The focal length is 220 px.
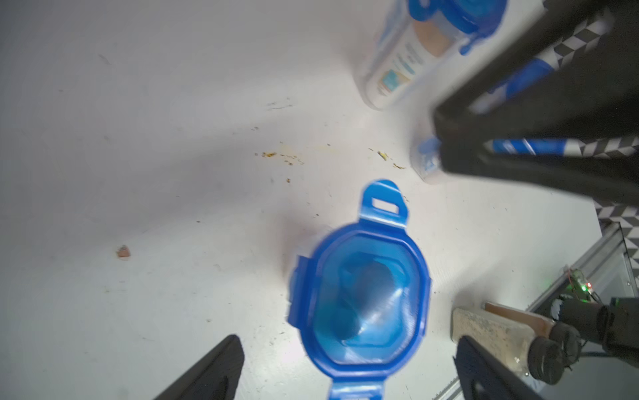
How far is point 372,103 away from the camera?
297 millimetres

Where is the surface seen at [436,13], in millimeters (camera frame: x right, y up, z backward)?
(77, 150, -178)

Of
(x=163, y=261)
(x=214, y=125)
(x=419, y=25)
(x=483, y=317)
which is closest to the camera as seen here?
(x=419, y=25)

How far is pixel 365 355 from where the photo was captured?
13.0cm

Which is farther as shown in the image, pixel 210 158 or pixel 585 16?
pixel 210 158

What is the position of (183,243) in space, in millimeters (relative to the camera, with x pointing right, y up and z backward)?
(-154, -28, -221)

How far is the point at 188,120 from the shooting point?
0.751 ft

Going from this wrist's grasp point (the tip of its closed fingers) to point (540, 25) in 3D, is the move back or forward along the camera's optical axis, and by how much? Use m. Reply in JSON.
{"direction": "back", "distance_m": 0.023}

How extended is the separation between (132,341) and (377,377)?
0.222 meters

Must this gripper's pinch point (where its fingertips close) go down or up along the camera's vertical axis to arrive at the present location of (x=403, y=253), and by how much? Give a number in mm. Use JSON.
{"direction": "up", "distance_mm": 28}

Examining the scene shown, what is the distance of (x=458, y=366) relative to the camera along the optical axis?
8.7 cm

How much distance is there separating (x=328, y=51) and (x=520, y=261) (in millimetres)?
444

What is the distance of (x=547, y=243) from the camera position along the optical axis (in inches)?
16.85

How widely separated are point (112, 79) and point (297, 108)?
17.3 cm

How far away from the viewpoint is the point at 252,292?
24.0 centimetres

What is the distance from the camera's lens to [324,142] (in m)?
0.280

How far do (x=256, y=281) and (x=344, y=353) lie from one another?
0.148m

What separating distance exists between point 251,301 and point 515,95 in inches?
10.08

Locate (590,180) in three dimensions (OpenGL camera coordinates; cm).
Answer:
(9.0, 1.2, -8.0)

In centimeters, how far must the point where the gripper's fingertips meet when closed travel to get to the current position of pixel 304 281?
4.0

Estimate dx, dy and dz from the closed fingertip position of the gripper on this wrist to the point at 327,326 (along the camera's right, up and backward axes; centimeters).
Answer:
(-0.7, -0.8, -2.9)

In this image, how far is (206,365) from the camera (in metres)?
0.072

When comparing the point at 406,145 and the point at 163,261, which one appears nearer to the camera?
the point at 163,261

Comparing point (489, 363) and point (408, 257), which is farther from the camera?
point (408, 257)

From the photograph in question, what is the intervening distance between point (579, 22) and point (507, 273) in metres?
0.409

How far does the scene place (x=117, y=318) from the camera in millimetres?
199

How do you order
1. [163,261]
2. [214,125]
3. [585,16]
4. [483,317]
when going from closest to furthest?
[585,16], [163,261], [214,125], [483,317]
